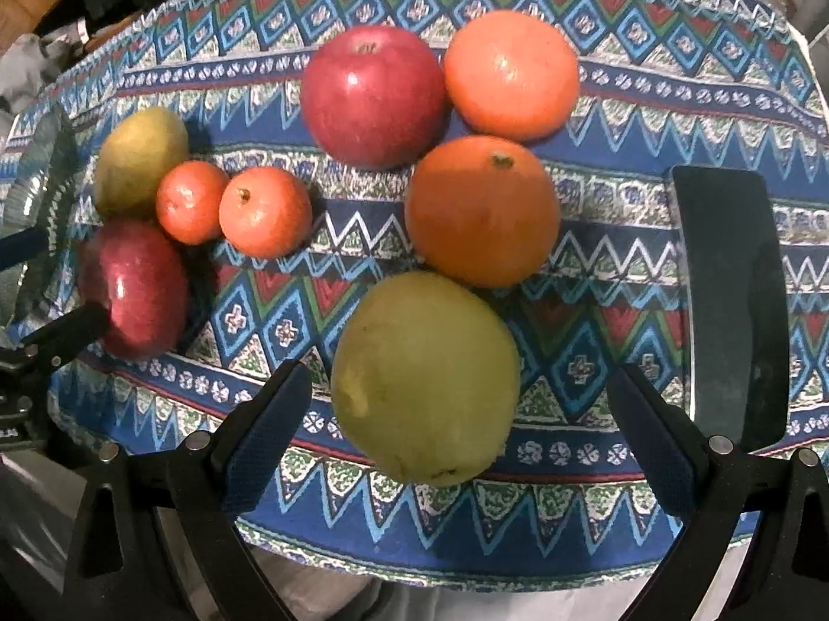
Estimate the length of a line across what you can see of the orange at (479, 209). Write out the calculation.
True size ≈ 6.0 cm
Edges: (408, 187), (557, 234)
Size in the image = √((557 - 408)² + (234 - 187)²) = 156 px
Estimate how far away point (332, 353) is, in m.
0.16
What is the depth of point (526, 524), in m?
0.13
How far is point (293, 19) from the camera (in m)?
0.20
